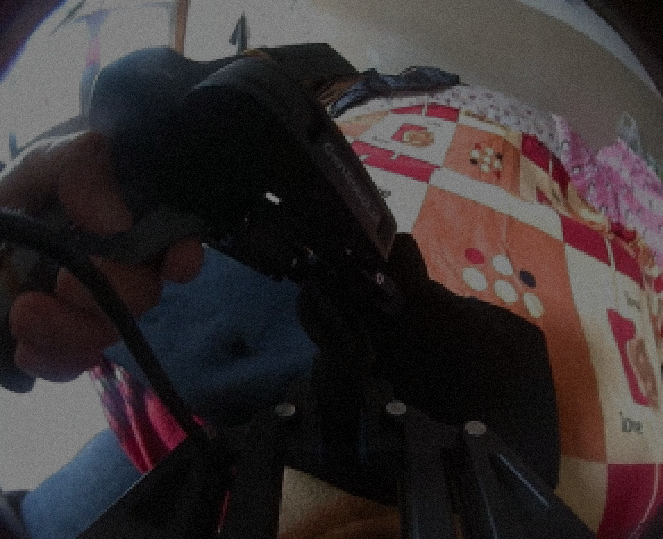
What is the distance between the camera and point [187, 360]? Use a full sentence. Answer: Point [187, 360] is at a depth of 0.142 metres.
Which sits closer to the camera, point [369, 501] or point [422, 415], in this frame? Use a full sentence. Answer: Of point [369, 501] and point [422, 415], the one in front from the camera's view is point [422, 415].
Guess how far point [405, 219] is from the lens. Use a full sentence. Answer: The camera's distance to point [405, 219] comes out to 0.323 metres.
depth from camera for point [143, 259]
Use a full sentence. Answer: The camera sees point [143, 259] at a depth of 0.063 metres.
